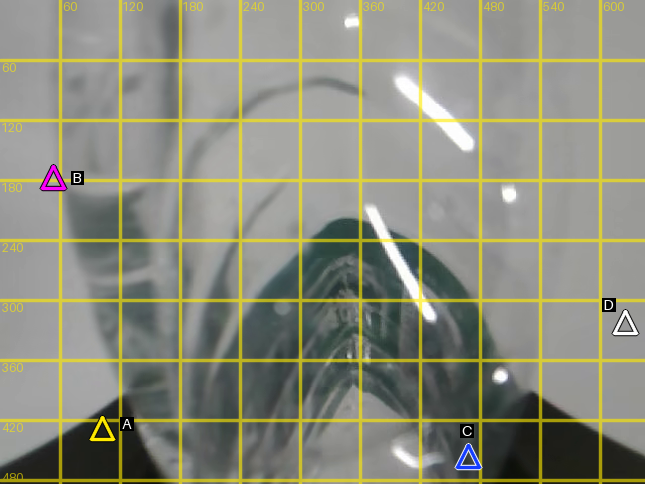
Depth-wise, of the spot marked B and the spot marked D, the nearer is the spot marked B.
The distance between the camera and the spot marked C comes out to 3.2 inches.
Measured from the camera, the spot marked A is 2.8 inches away.
